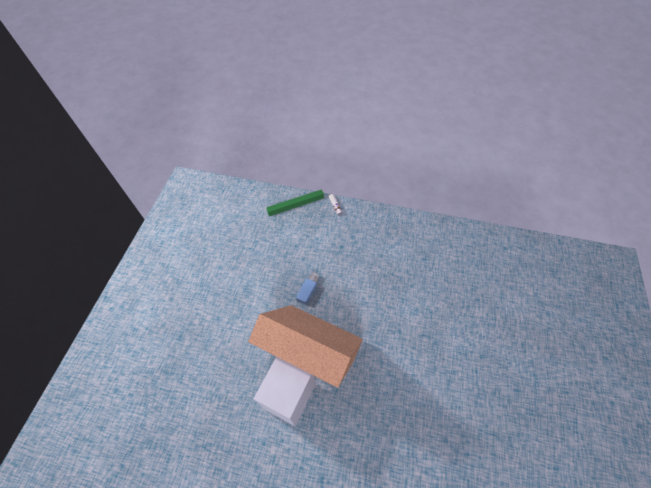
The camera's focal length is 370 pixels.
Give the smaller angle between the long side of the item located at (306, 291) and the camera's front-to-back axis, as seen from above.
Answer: 25 degrees
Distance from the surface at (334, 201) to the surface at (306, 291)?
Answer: 18.6 cm
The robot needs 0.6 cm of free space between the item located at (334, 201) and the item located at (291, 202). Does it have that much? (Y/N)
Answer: Y
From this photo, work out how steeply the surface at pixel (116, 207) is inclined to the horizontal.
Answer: 90 degrees
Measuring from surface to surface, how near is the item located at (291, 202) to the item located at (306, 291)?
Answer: 13.9 cm
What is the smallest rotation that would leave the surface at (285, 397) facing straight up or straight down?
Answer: 0 degrees
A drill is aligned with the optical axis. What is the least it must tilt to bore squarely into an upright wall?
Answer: 59 degrees
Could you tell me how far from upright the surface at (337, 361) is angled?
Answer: 61 degrees
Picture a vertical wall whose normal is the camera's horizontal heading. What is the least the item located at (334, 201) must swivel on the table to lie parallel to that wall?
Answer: 70 degrees
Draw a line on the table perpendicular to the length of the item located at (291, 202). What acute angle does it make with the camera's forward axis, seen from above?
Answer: 23 degrees
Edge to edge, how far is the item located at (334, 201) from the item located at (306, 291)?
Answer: 12.5 cm
